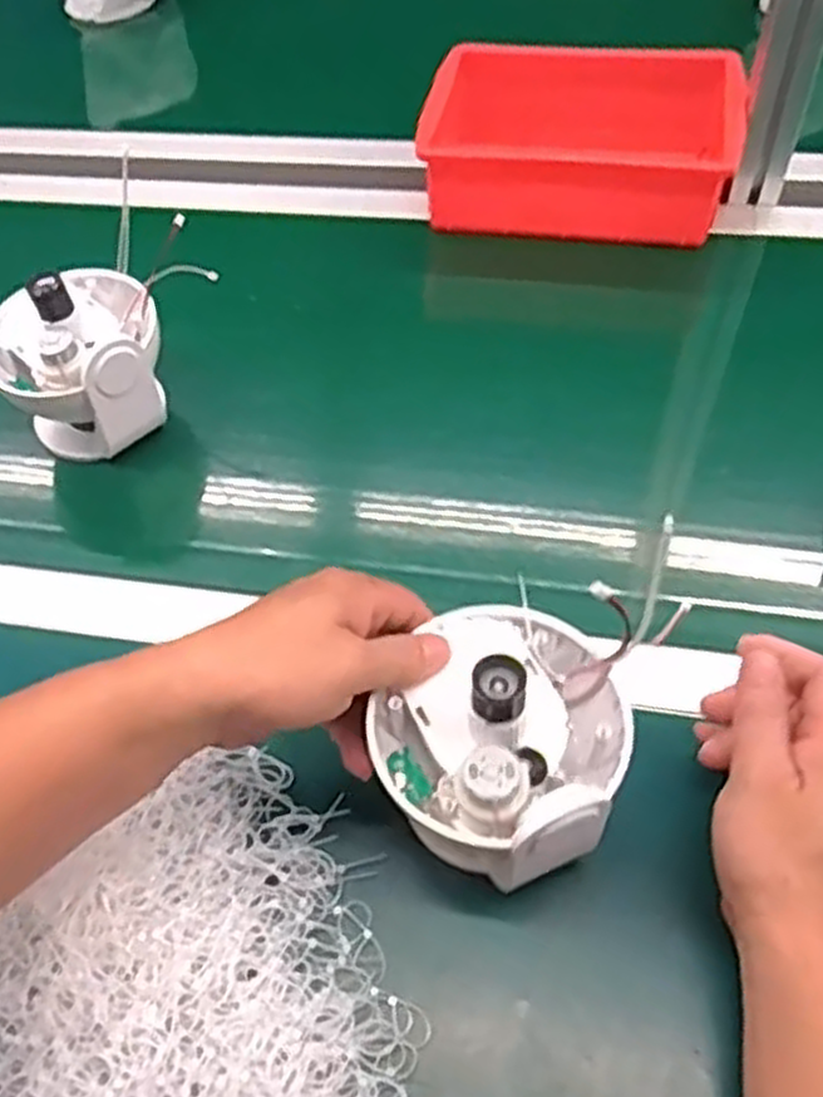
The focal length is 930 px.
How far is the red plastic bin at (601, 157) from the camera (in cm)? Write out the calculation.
Opposite edges: (414, 138), (744, 147)
Actual size ~ 27.0 cm
Apparent size = sqrt((744 - 414)**2 + (147 - 138)**2) = 330 px
Depth = focal length * actual size / apparent size = 930 * 27.0 / 330 = 76.1 cm
